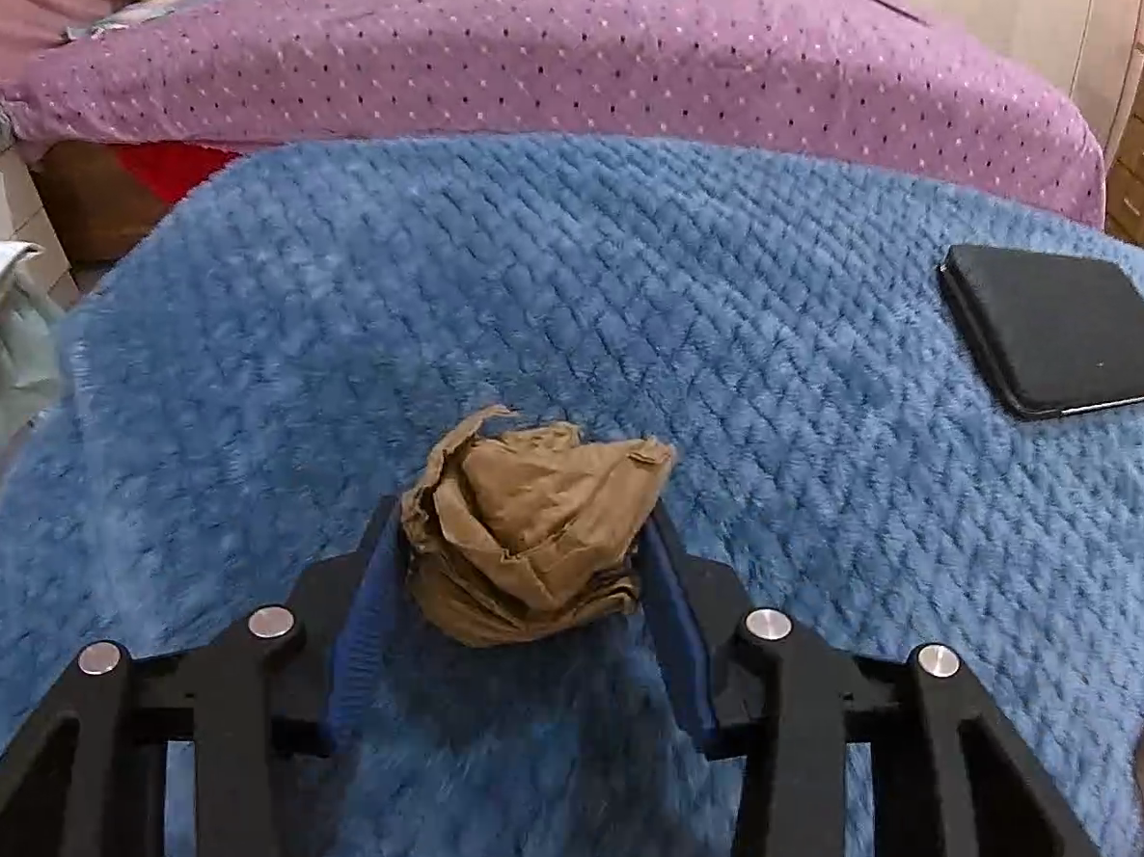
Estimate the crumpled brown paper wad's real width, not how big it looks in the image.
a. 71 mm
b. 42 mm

b

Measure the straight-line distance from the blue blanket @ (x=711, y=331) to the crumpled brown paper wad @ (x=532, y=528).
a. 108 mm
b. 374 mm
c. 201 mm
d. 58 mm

a

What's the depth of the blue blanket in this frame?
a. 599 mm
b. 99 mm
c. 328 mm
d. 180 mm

d

